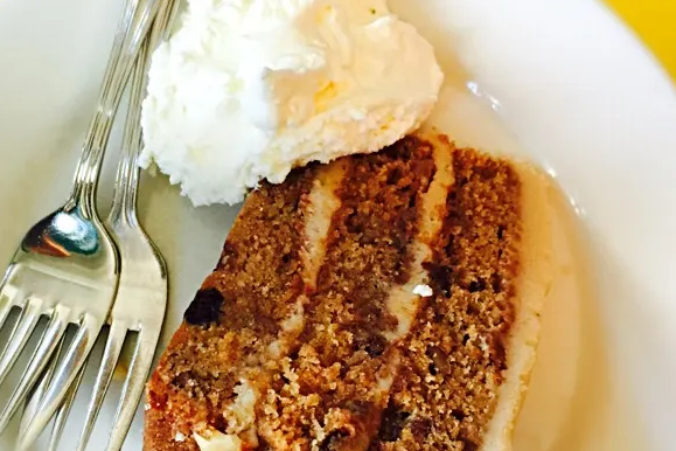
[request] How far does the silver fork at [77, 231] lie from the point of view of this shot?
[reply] 31.7 cm
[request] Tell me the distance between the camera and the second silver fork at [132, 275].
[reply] 31.5 cm
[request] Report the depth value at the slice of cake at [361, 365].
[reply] 29.1 cm
